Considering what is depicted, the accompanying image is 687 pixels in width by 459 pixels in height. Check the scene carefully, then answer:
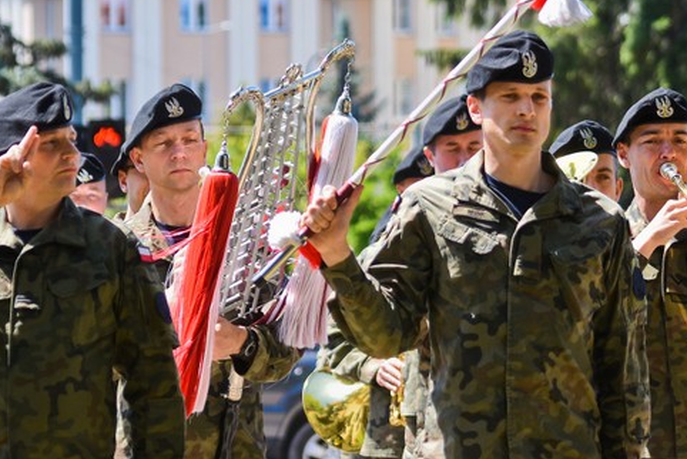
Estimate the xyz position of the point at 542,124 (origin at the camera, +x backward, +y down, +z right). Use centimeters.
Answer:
(-1160, -33, 63)

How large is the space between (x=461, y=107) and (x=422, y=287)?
14.2 ft

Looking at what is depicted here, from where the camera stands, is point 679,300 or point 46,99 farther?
point 679,300

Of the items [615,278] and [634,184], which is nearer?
[615,278]

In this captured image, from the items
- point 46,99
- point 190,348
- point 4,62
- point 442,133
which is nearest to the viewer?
point 46,99

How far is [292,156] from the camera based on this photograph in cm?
1404

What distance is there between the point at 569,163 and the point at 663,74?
40.2 m

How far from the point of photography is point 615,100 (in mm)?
57243

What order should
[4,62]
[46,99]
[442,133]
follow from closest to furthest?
[46,99]
[442,133]
[4,62]

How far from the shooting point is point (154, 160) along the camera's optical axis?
14.3 metres

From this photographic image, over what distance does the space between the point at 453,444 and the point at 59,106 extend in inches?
64.0

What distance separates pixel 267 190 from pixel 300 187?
2237 millimetres

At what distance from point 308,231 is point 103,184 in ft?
19.2

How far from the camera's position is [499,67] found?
1148 cm

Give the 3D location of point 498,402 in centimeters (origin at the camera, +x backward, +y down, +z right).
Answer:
(-1121, 53, 47)

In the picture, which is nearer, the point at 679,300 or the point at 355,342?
the point at 355,342

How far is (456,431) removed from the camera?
1126cm

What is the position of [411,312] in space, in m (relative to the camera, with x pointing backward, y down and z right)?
(-11.43, 0.26, 0.21)

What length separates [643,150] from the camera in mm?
14405

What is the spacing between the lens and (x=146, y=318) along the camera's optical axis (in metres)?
10.8

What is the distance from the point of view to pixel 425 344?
463 inches

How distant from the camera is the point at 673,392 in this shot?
1380 cm

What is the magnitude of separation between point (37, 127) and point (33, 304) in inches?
20.5
